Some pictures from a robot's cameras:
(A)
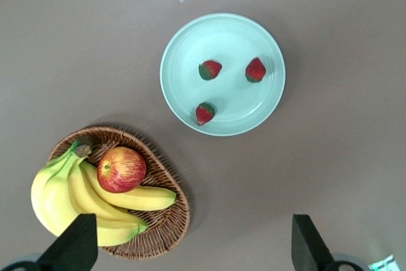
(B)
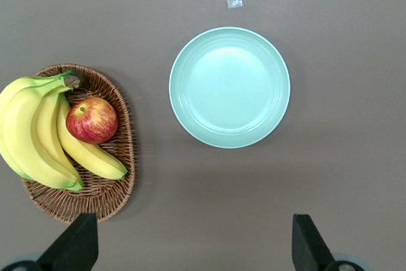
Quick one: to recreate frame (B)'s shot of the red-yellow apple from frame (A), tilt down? Yes.
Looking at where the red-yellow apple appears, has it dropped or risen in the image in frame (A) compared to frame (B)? Dropped.
